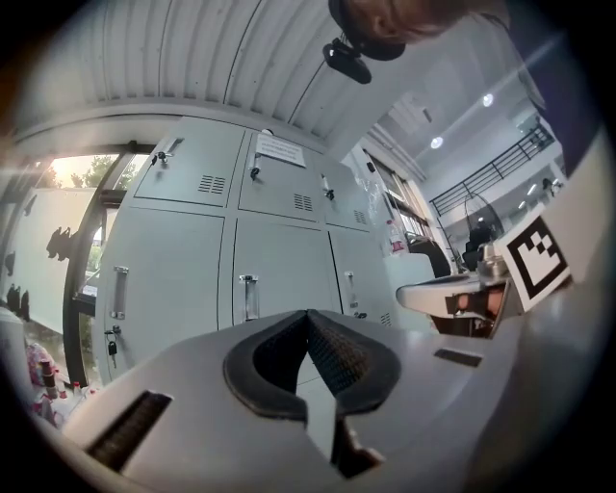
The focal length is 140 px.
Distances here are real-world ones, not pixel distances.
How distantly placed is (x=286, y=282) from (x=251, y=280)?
3.34 inches

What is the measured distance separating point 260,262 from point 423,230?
4917 mm

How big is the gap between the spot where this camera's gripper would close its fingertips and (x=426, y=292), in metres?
0.119

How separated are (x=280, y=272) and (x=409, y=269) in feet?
1.892

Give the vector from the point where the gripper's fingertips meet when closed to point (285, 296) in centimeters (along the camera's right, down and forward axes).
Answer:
(-6.0, 7.5, 22.6)

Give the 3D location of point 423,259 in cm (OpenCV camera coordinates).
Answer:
(68.1, 9.7, 71.7)

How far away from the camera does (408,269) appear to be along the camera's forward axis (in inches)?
22.43

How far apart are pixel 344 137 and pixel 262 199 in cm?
150.2

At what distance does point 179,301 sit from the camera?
223 mm

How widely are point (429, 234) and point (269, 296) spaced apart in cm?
562.5

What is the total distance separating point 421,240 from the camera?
1.778 m

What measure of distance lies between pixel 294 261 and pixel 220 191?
284 millimetres

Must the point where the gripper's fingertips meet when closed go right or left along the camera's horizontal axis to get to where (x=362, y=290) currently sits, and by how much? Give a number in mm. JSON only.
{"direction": "right", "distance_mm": 180}

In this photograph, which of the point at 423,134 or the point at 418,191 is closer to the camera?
the point at 423,134

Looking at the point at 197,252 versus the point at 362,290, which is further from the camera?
the point at 362,290

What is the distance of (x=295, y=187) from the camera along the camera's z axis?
50.5 cm

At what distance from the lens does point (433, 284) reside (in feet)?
0.394

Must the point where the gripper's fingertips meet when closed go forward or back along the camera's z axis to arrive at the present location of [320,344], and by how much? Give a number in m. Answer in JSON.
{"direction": "back", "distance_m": 0.024}

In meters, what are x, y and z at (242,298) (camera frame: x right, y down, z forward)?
(-0.140, 0.119, 0.288)

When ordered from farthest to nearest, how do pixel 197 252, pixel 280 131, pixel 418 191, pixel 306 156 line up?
1. pixel 418 191
2. pixel 280 131
3. pixel 306 156
4. pixel 197 252

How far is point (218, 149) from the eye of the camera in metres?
0.403

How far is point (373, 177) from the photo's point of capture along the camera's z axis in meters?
2.186

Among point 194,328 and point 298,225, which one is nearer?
point 194,328

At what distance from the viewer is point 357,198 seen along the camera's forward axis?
2.253ft

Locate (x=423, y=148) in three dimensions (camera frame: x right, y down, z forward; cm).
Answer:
(419.2, -341.3, 386.0)

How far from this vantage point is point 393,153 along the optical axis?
4.065 metres

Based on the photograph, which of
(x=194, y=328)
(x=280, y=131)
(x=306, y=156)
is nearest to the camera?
(x=194, y=328)
